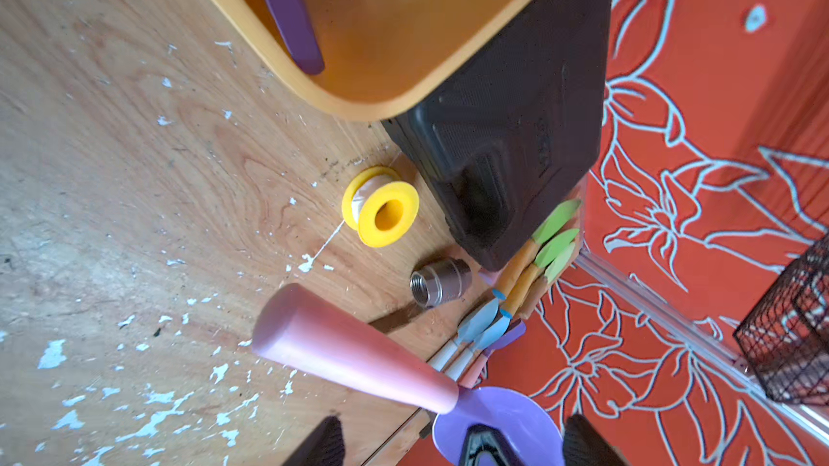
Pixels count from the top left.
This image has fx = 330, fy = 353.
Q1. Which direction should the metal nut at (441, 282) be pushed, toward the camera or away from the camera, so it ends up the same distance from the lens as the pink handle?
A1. toward the camera

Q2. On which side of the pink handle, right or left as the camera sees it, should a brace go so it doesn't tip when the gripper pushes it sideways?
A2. left

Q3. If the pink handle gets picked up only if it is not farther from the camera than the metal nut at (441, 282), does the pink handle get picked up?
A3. yes

